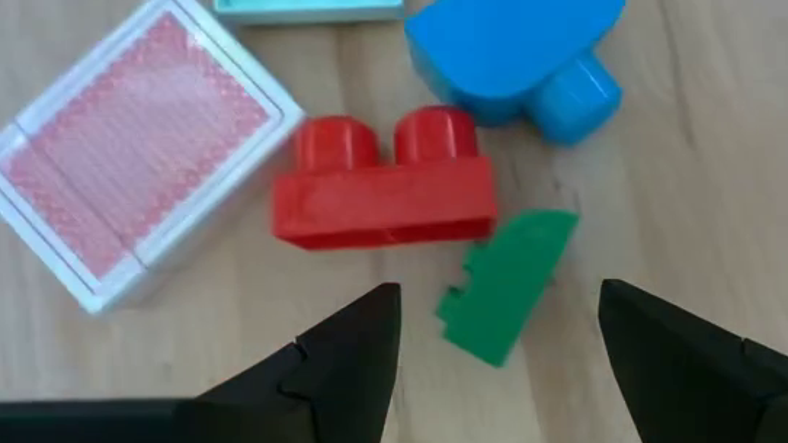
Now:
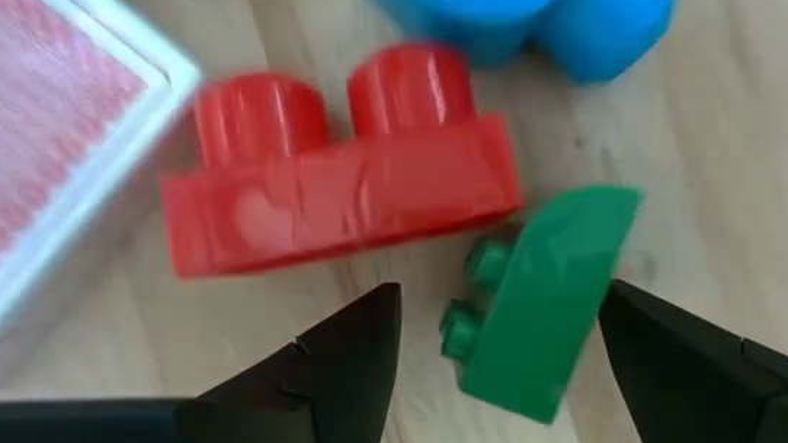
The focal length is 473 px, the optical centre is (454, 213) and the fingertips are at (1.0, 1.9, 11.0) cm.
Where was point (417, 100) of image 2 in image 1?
[438, 142]
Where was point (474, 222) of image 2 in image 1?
[465, 226]
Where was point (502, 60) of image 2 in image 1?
[498, 122]
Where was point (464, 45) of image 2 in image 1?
[471, 110]
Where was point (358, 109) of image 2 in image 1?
[399, 145]
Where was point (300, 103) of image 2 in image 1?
[362, 138]
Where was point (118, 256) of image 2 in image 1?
[229, 229]
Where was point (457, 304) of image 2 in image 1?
[451, 286]
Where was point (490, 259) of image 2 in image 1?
[472, 253]
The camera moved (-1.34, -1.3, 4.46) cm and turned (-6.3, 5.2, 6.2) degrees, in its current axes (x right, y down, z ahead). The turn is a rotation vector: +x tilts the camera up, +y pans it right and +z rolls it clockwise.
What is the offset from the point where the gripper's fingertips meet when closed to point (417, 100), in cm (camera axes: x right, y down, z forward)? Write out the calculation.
Match in image 1: (438, 142)
Lens distortion: small
With the camera's turn undone = (438, 142) rotated by (6.3, -5.2, -6.2) degrees = (383, 92)
Disparity in x = 383 - 417 = -34 px
Pixels from centre = 383 - 454 = -71 px
Depth = (focal length · move right - pixels from centre · move ahead) / disparity = (473 · (-1.34) - (-71) · 4.46) / (-34) = (-633.82 - (-316.66)) / (-34) = -317.16 / (-34) = 9.3 cm
Right of the camera = (x - centre x) · depth / focal length = (417 - 454) · 9.3 / 473 = -0.7 cm
Down from the camera = (y - centre y) · depth / focal length = (100 - 213) · 9.3 / 473 = -2.2 cm
Offset = (right, down, depth) - fingertips = (-0.7, -2.2, 9.3) - (1.0, 1.9, 11.0) = (-1.7, -4.1, -1.7) cm
Between the fingers? no
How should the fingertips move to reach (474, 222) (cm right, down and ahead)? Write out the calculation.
Match in image 1: (465, 226)
Lens distortion: small
With the camera's turn undone = (465, 226) rotated by (6.3, -5.2, -6.2) degrees = (421, 175)
Disparity in x = 421 - 474 = -53 px
Pixels from centre = 421 - 454 = -33 px
Depth = (focal length · move right - pixels from centre · move ahead) / disparity = (473 · (-1.34) - (-33) · 4.46) / (-53) = (-633.82 - (-147.18)) / (-53) = -486.64 / (-53) = 9.2 cm
Right of the camera = (x - centre x) · depth / focal length = (474 - 454) · 9.2 / 473 = 0.4 cm
Down from the camera = (y - centre y) · depth / focal length = (222 - 213) · 9.2 / 473 = 0.2 cm
Offset = (right, down, depth) - fingertips = (0.4, 0.2, 9.2) - (1.0, 1.9, 11.0) = (-0.6, -1.7, -1.8) cm
Between the fingers? no
